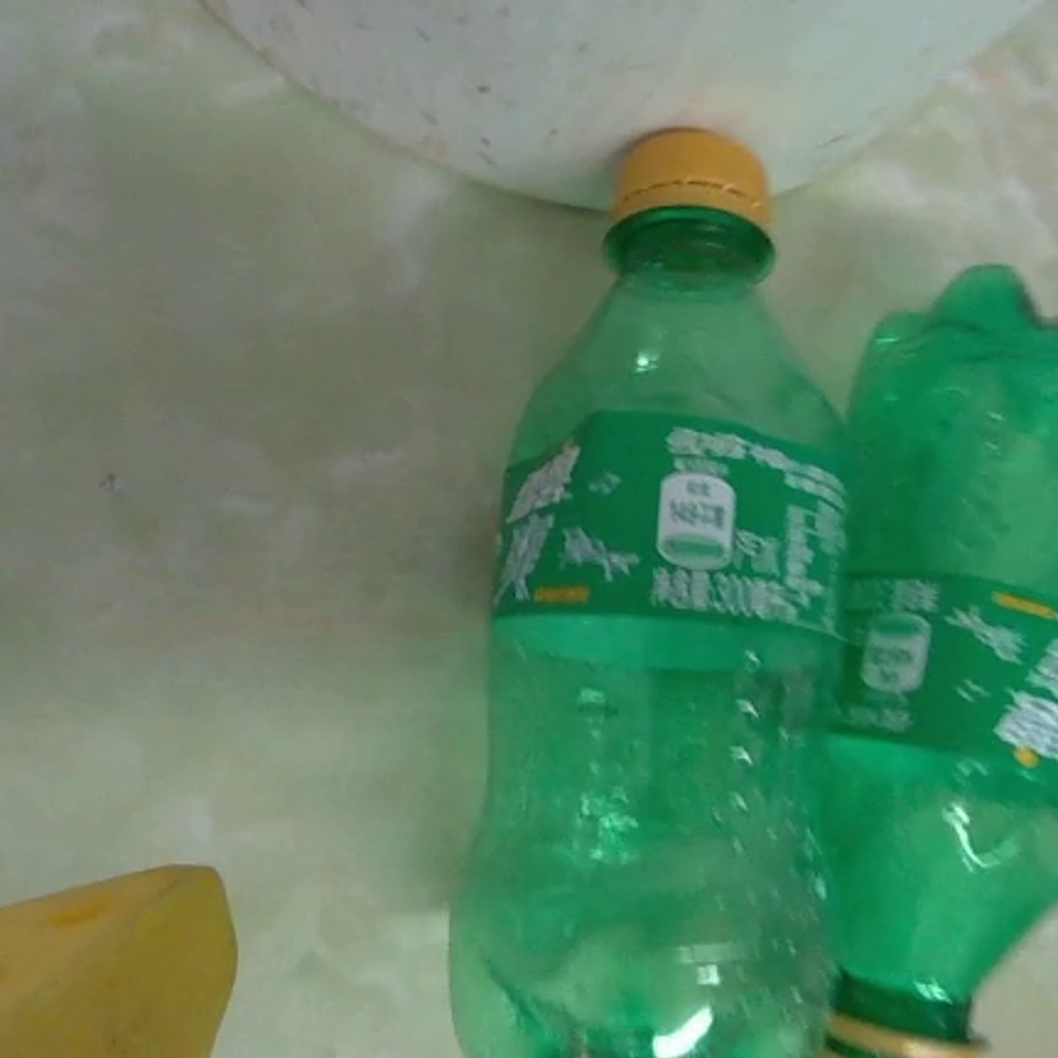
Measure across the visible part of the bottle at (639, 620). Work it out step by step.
Real span ≈ 5.4 cm
Edge pixels: (493, 616), (839, 627)
Span in the image = √((839 − 493)² + (627 − 616)²) = 346 px
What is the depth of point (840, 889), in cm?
16.7
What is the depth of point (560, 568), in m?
0.14
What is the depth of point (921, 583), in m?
0.17
